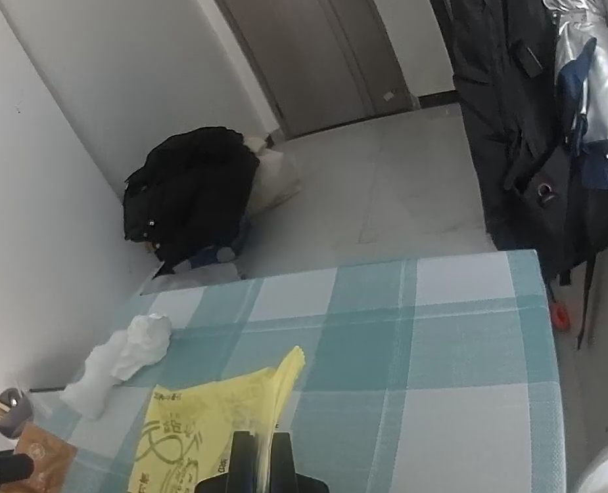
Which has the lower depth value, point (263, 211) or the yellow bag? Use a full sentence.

In the depth comparison of point (263, 211) and the yellow bag, the closer one is the yellow bag.

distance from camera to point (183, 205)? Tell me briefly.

In camera coordinates, point (183, 205) has a depth of 1.12 meters.

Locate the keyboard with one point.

I don't see the keyboard anywhere in the frame.

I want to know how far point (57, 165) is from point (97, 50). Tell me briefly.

The estimated distance from point (97, 50) to point (57, 165) is 0.58 meters.

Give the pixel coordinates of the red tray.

This image doesn't seem to have a red tray in it.

